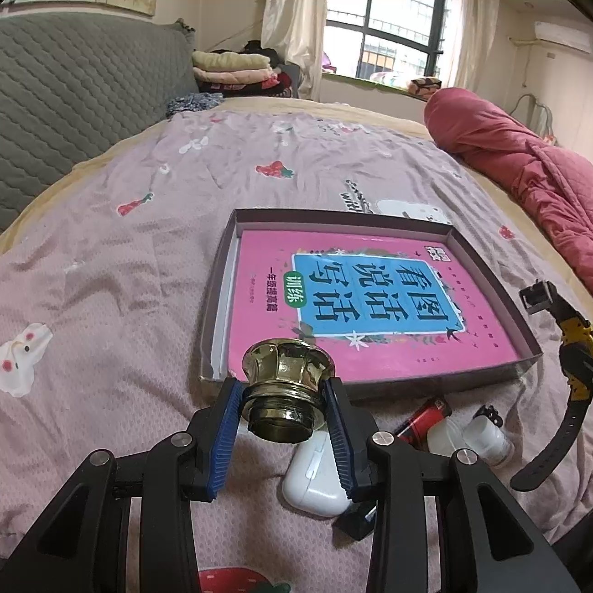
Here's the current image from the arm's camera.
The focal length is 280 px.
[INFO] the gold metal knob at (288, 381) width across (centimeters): 2.9
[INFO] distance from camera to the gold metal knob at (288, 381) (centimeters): 10.3
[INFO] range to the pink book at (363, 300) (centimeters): 25.8
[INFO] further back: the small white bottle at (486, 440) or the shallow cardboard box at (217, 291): shallow cardboard box
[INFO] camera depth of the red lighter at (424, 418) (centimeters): 18.8
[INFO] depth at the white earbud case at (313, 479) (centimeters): 14.6
